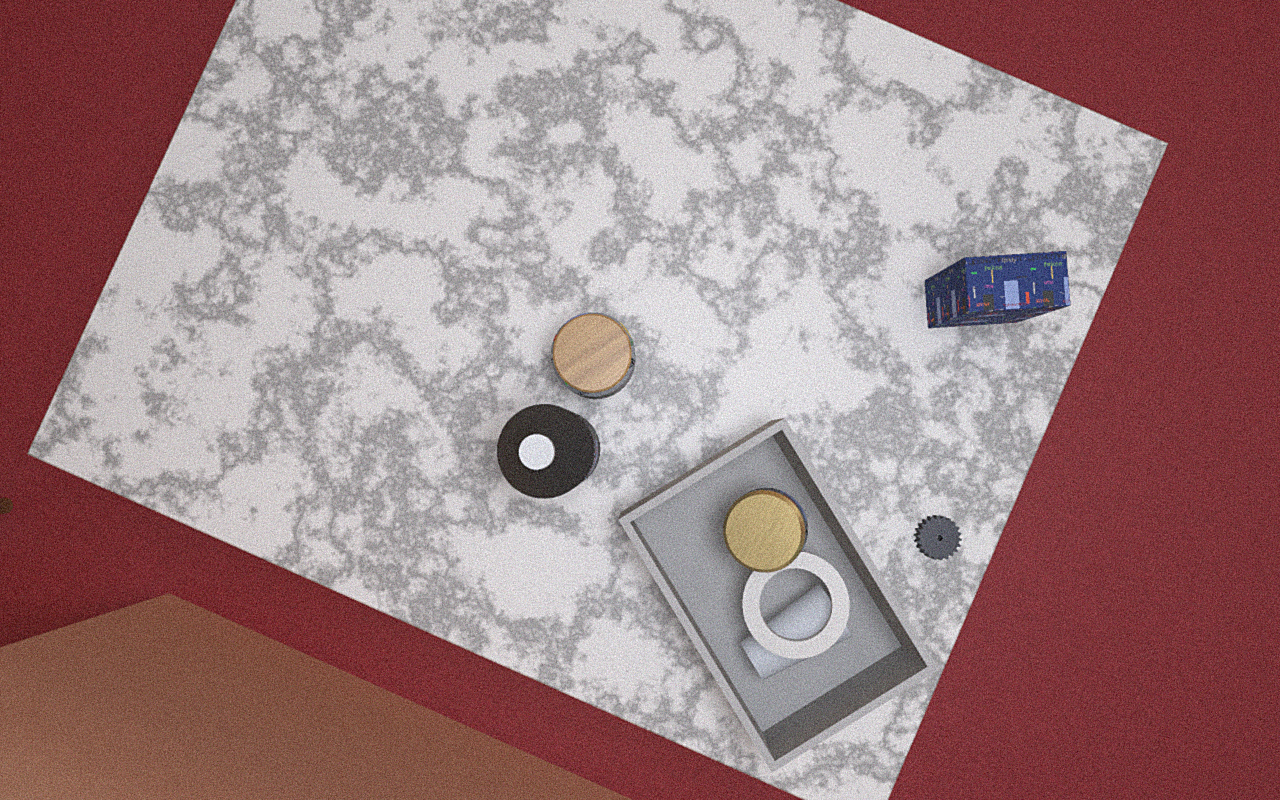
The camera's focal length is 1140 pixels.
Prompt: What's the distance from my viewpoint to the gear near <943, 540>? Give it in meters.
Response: 1.26 m or so.

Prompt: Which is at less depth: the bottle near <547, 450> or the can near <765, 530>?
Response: I'd say the bottle.

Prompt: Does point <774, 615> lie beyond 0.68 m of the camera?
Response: yes

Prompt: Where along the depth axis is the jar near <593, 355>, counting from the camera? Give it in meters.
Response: About 1.19 m from the camera.

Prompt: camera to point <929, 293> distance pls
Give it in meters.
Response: The depth is 1.27 m.

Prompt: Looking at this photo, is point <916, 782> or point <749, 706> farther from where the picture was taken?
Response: It would be point <916, 782>.

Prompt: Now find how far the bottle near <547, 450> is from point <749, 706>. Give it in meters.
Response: Best guess: 0.47 m.

